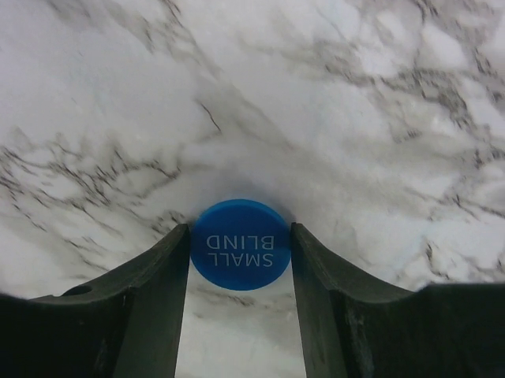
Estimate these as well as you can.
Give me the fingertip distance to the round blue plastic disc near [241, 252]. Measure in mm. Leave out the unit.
10
